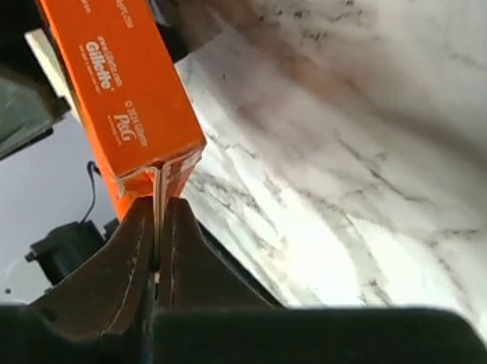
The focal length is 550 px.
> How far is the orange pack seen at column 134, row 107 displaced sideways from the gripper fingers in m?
left: 0.007 metres
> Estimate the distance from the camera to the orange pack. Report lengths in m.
0.135 metres
